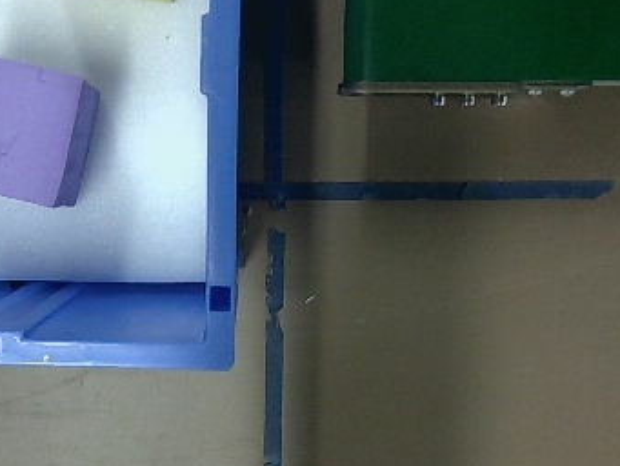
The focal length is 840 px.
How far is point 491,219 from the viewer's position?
46.9cm

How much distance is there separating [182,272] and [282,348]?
7.9 centimetres

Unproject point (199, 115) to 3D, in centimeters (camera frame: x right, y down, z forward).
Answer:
(-5.6, -5.9, 42.5)

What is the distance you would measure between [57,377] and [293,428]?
13.9 centimetres

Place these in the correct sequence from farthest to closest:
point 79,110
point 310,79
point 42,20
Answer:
point 310,79 > point 42,20 > point 79,110

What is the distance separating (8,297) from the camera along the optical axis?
15.97 inches

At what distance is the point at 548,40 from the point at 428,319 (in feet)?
0.53

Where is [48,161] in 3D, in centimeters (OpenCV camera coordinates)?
(-11.7, -3.2, 37.2)

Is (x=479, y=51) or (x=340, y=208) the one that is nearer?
(x=479, y=51)

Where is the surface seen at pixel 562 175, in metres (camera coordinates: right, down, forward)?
(0.134, -0.030, 0.469)

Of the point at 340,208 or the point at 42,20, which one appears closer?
the point at 42,20

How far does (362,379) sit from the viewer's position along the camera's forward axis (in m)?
0.48

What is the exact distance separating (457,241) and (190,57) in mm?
174

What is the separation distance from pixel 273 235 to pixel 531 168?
142mm

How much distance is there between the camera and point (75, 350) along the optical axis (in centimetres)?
33.7

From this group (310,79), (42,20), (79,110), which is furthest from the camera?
(310,79)

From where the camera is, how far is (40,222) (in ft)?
1.40

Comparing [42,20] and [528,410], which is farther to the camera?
[528,410]

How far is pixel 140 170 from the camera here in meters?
0.43

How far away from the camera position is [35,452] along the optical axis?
47.1 centimetres

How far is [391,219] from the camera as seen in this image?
467 mm

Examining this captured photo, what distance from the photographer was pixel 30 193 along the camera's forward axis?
373mm

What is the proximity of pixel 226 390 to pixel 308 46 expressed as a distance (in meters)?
0.19
